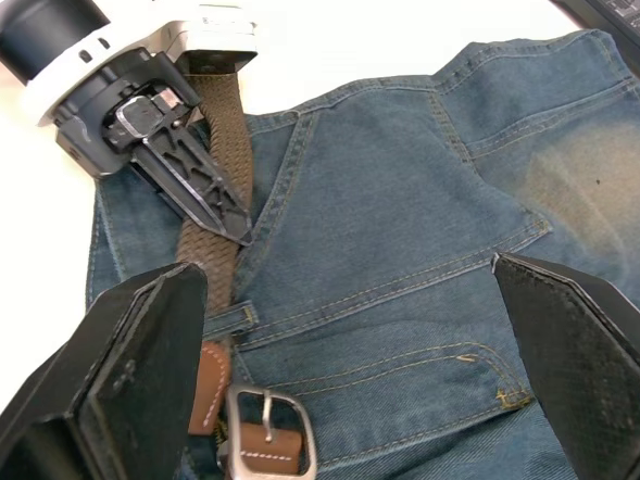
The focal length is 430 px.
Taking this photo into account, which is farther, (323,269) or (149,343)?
(323,269)

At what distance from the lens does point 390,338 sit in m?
0.234

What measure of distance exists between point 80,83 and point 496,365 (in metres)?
0.246

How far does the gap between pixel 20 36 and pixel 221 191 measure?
4.07 inches

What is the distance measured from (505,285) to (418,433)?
0.144 m

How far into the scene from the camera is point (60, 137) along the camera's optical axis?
7.20 inches

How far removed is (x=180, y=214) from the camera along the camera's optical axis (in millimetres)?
219

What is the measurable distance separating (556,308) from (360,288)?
172mm

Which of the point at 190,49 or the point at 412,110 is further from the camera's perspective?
the point at 412,110

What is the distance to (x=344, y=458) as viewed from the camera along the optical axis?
0.203 metres

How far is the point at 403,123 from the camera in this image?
294mm

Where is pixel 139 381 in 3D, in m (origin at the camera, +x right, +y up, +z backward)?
(-0.028, -0.022, -0.065)

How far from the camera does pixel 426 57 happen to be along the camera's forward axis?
1.092 feet

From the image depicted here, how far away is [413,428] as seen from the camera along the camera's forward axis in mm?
214

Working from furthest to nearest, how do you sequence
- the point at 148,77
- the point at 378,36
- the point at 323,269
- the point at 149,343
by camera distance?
the point at 378,36 > the point at 323,269 > the point at 148,77 > the point at 149,343

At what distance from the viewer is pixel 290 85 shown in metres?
0.296

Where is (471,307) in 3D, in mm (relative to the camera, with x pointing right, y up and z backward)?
(89, -40, -249)

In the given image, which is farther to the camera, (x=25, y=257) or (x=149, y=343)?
(x=25, y=257)

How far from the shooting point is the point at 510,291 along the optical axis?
9.5cm

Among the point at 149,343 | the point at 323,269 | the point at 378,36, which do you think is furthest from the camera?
the point at 378,36

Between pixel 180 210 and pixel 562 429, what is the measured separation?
0.611ft

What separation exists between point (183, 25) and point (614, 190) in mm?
314

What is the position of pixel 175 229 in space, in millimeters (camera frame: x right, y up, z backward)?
(-80, 6, -236)
